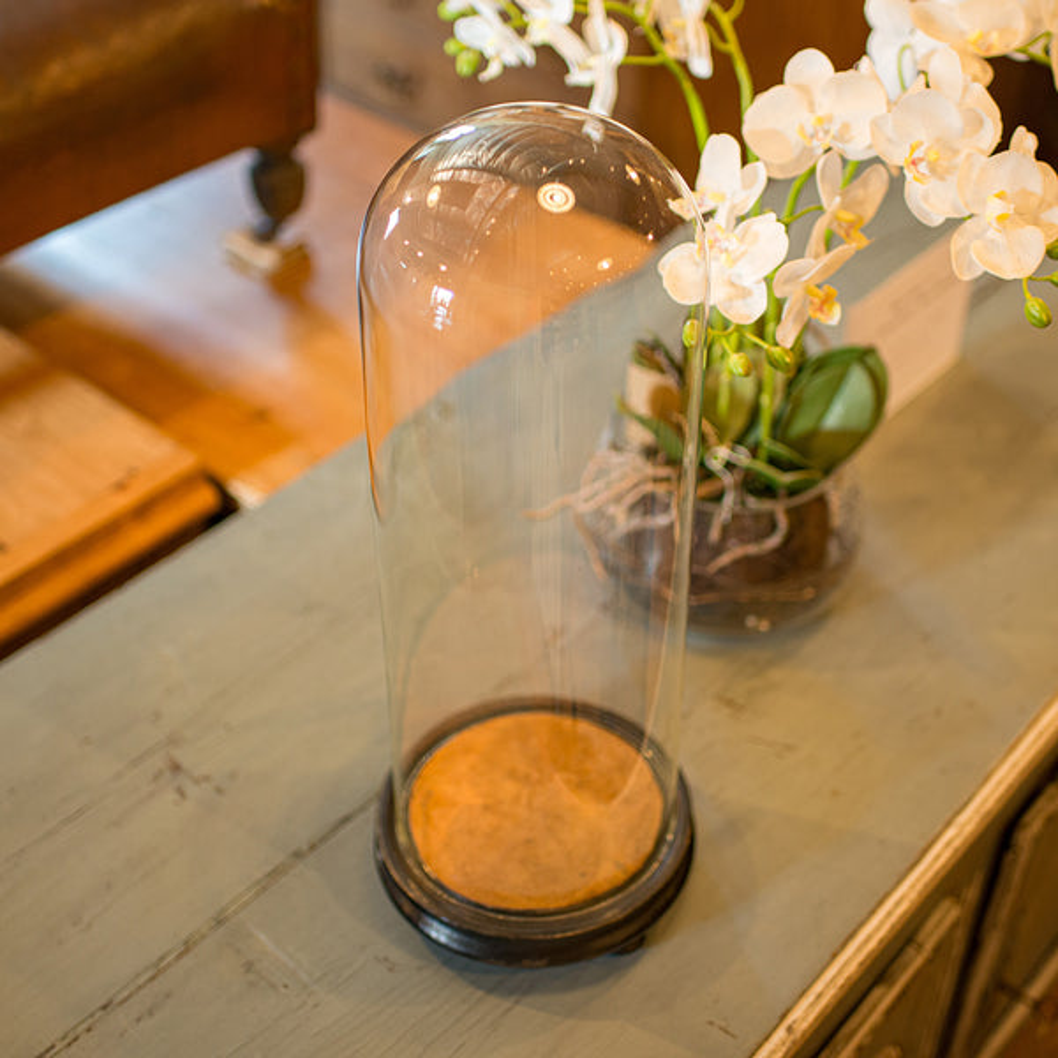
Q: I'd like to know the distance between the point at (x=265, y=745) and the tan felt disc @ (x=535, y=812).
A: 0.6 feet
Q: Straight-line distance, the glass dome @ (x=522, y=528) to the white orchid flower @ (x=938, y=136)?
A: 1.2 feet
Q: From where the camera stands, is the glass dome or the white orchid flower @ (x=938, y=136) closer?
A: the white orchid flower
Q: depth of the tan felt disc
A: 4.0 feet
